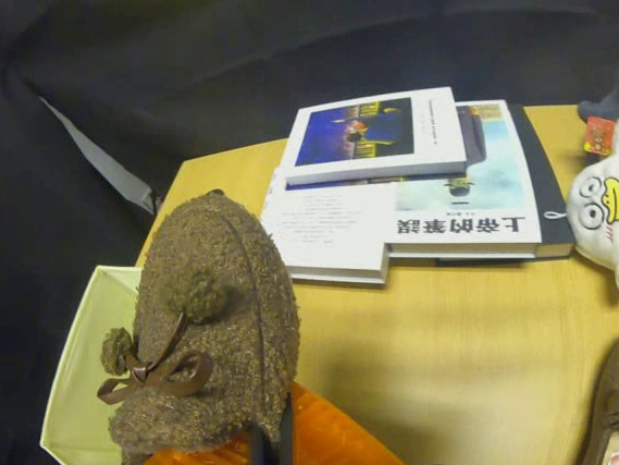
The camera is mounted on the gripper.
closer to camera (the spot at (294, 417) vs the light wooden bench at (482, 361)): The spot at (294, 417)
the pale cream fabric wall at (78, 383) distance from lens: 0.313 m
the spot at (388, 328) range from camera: 0.386 m
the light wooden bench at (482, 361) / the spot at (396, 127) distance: 0.331 m
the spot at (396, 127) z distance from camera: 0.433 m
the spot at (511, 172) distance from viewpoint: 0.360 m
